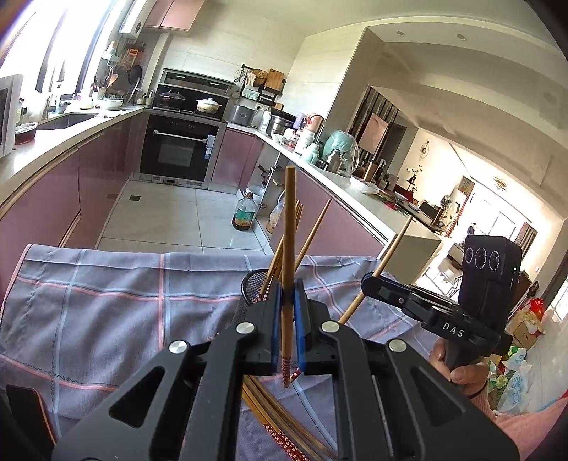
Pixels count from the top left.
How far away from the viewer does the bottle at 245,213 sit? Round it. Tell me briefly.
The bottle at 245,213 sits about 1.9 metres away.
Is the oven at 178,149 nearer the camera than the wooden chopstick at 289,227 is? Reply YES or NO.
NO
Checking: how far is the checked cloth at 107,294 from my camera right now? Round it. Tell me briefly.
Depth: 0.2 metres.
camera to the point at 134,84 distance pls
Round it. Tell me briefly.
Approximately 1.4 metres.
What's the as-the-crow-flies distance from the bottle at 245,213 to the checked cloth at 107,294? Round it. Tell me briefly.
Estimated: 1.7 metres.
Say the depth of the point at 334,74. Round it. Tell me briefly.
It's roughly 1.6 metres from the lens.
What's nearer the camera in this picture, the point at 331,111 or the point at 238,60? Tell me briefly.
Going with the point at 331,111.
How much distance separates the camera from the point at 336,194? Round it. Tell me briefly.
About 1.1 metres from the camera.
